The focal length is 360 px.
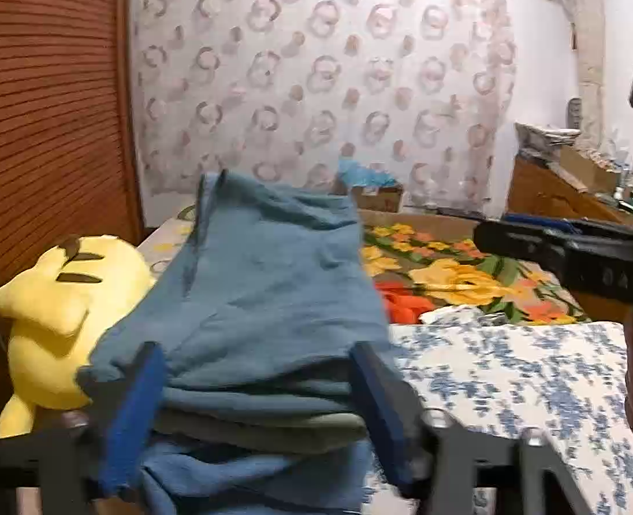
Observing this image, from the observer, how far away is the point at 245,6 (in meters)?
1.60

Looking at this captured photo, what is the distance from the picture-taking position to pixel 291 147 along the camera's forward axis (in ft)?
6.59

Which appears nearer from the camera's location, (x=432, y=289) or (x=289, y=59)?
(x=432, y=289)

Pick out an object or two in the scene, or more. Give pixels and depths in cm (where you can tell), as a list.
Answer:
- blue-and-white flowered sheet [525,381]: 34.5 cm
- yellow plush toy [62,313]: 38.1 cm
- folded teal pants [265,301]: 20.9 cm
- blue garment [259,492]: 15.2 cm
- wooden sideboard [565,198]

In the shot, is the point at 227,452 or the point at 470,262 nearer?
the point at 227,452

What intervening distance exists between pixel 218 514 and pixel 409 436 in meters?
0.13

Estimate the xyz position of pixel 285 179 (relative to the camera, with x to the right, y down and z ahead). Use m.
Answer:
(-0.177, -0.464, 2.097)

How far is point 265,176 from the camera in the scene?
2.08 metres

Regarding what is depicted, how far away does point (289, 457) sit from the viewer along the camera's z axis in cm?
15.0

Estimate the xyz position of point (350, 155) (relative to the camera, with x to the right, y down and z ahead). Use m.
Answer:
(0.214, -0.599, 2.058)

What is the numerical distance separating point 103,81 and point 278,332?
3.251 feet

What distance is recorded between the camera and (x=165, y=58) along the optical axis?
1695 millimetres

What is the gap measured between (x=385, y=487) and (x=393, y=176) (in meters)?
2.04

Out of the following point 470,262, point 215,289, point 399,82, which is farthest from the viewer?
point 399,82

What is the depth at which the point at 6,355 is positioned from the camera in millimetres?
478

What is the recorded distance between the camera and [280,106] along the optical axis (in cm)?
189.4

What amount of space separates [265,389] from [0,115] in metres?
0.69

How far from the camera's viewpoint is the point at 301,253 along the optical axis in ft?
0.84
